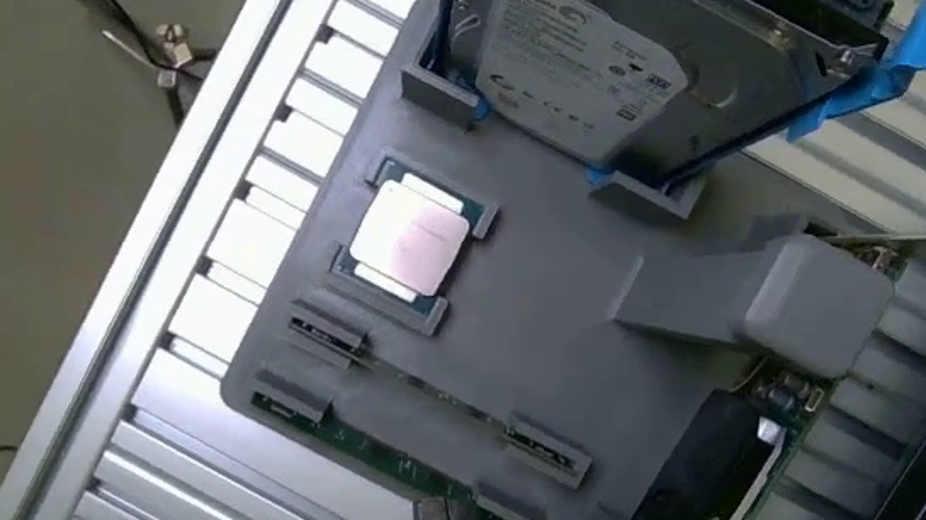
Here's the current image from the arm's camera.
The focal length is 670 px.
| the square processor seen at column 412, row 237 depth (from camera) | 11.3 in |
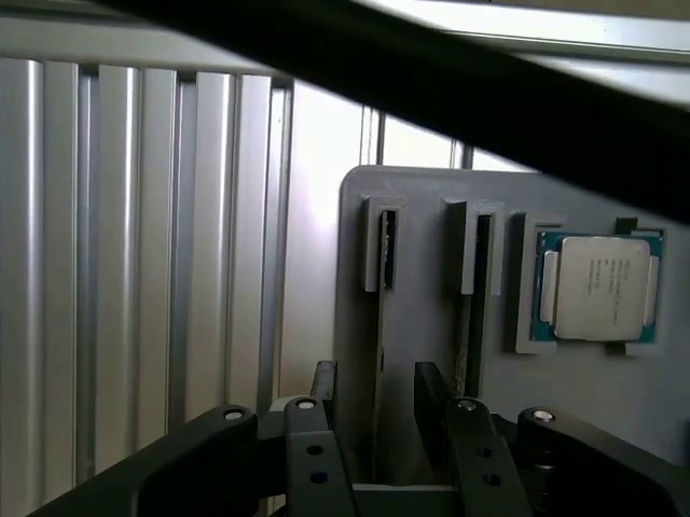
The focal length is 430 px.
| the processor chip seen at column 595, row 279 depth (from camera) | 6.7 in |
